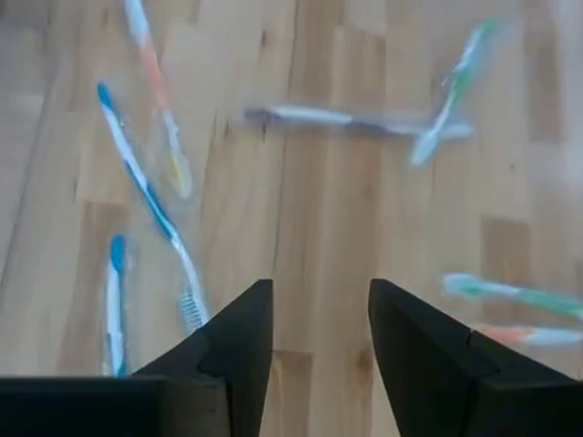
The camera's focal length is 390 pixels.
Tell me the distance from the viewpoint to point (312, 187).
It's roughly 29.2cm from the lens.
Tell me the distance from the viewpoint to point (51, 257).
It's roughly 24.5cm from the lens.
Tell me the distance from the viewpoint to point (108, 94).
It's roughly 27.6cm from the lens.
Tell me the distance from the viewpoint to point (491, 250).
It's roughly 31.1cm from the lens.
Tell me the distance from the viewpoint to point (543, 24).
It's roughly 37.6cm from the lens.
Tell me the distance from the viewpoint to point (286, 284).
It's roughly 27.2cm from the lens.
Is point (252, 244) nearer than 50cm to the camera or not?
yes
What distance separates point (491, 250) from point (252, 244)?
My estimate is 19.0cm.
